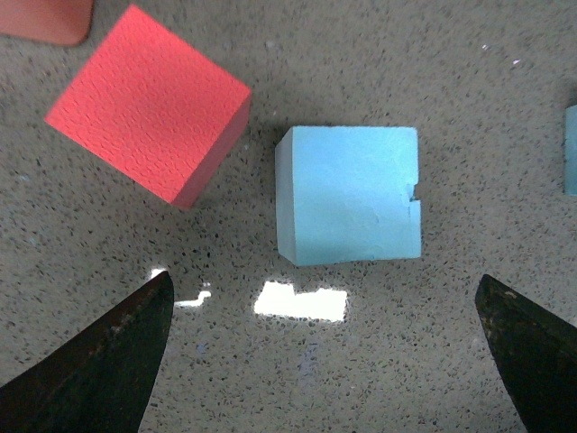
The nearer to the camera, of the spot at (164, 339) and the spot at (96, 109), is the spot at (164, 339).
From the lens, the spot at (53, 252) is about 192 mm away.
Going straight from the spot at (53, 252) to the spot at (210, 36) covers 148 mm.
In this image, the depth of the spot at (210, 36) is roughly 205 mm.
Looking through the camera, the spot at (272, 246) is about 213 mm away.
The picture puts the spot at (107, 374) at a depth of 69 mm.
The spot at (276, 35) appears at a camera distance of 213 mm.
